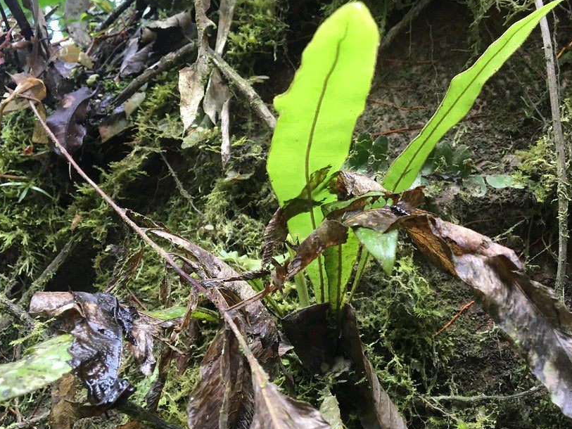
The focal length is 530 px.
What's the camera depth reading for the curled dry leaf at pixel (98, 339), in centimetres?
27.6cm

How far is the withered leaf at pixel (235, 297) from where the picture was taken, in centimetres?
31.1cm

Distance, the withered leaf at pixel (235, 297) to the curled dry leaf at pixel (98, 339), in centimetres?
7.5cm

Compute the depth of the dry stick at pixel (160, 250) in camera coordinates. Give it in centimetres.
31.9cm

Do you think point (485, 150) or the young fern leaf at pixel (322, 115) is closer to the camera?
the young fern leaf at pixel (322, 115)

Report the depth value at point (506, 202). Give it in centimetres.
43.6cm

